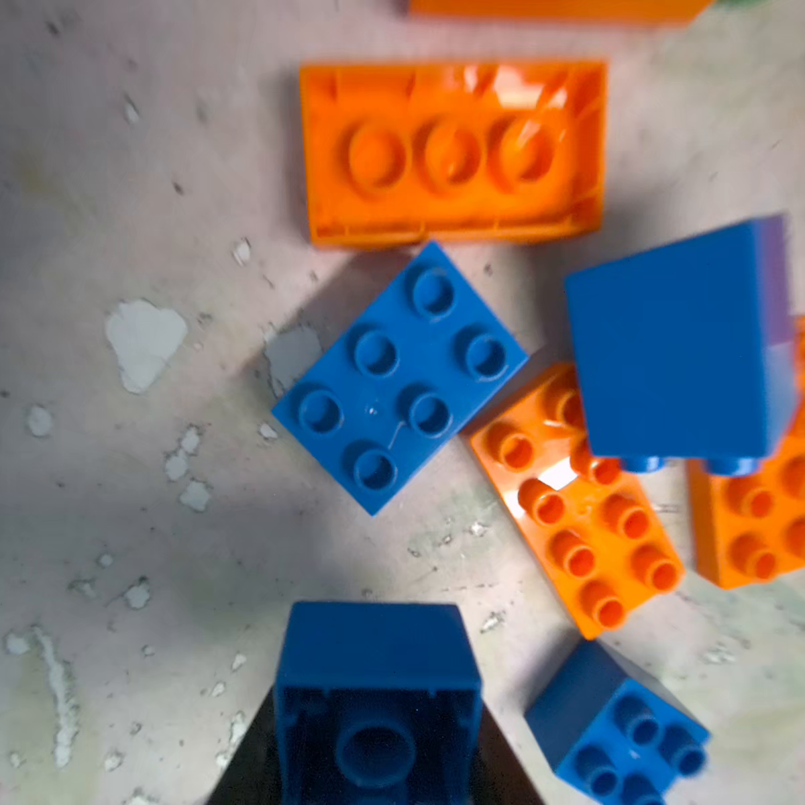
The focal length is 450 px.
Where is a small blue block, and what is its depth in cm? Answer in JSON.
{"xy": [428, 353], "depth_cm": 9.6}
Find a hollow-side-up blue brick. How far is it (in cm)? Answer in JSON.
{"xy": [678, 314], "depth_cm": 8.3}
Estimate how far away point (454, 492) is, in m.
0.121
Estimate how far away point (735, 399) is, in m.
0.079
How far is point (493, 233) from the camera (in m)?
0.099
